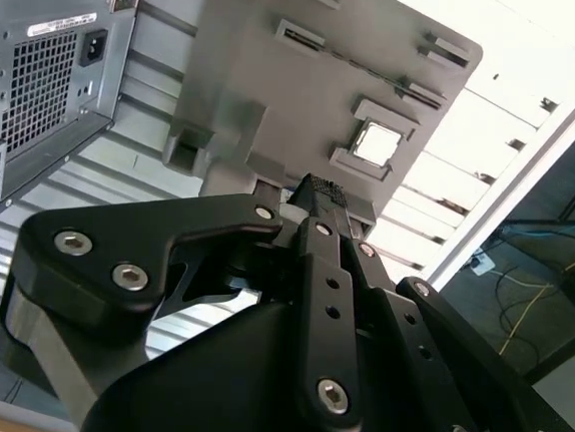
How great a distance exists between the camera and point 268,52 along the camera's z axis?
326mm

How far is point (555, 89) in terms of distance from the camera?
334 millimetres

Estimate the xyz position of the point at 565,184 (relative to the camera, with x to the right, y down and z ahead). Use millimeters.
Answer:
(902, -101, 1264)

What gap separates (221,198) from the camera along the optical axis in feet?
0.371

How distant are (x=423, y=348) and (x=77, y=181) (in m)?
0.406

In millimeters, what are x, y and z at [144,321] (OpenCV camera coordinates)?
(-26, 19, 73)

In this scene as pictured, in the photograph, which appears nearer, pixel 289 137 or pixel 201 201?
pixel 201 201

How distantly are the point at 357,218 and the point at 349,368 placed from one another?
0.952 feet

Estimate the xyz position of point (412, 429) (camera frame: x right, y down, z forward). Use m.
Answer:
(0.023, 0.039, 0.072)

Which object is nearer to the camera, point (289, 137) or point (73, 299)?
point (73, 299)

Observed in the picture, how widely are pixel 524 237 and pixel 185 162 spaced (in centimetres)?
133.8

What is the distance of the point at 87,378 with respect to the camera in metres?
0.065

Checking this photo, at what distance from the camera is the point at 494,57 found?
0.324m

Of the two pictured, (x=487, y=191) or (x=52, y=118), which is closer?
(x=52, y=118)

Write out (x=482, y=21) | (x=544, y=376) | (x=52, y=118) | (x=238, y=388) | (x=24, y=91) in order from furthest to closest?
1. (x=544, y=376)
2. (x=482, y=21)
3. (x=52, y=118)
4. (x=24, y=91)
5. (x=238, y=388)

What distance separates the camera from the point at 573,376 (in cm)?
156.8

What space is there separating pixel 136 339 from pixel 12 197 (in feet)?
0.718

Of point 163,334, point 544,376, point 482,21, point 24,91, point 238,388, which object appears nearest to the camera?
point 238,388

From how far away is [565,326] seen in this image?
1.571m

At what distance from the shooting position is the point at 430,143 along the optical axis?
36.4 cm

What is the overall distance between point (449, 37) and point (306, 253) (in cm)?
28.0

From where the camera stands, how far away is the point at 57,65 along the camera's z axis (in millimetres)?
261

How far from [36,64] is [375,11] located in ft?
0.774
